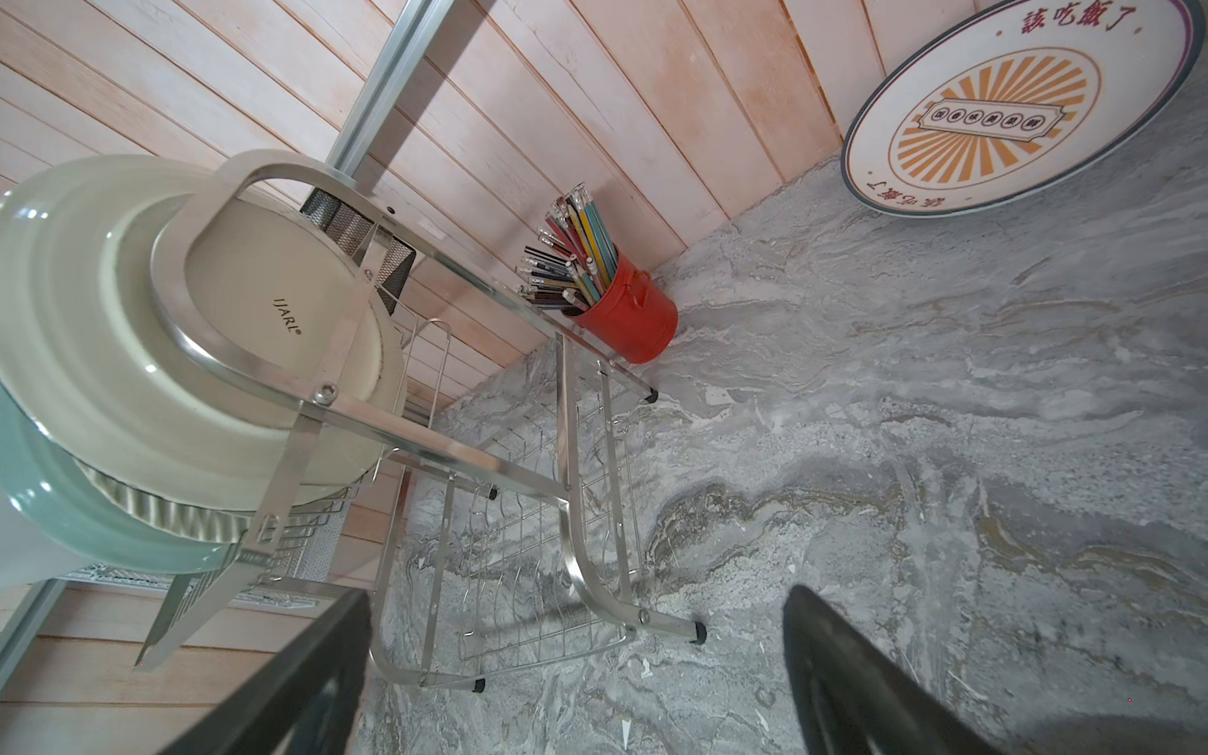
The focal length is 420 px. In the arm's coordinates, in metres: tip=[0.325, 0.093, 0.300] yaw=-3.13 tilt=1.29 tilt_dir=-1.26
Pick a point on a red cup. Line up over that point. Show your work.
Red cup: pixel (626, 319)
Where the gripper would land: (914, 688)
Offset right in the picture: about -0.118 m
Offset up in the picture: about 0.323 m
Picture right, in the arm's axes = (cos(yaw), sin(yaw)) = (cos(-3.13), sin(-3.13)) = (-1.000, -0.012)
Picture up, in the arm's axes = (-sin(yaw), cos(yaw)) = (0.012, -1.000)
Move = offset right * picture right + offset up * picture up = -0.118 * (-1.000, -0.012) + 0.323 * (0.012, -1.000) = (0.122, -0.322) m
New position = tip + move = (0.325, 0.093) + (0.122, -0.322) = (0.447, -0.229) m
Distance to move = sqrt(0.122^2 + (-0.322)^2) = 0.344 m
Lined up before the move (within 0.02 m)? 0.344 >= 0.02, so no
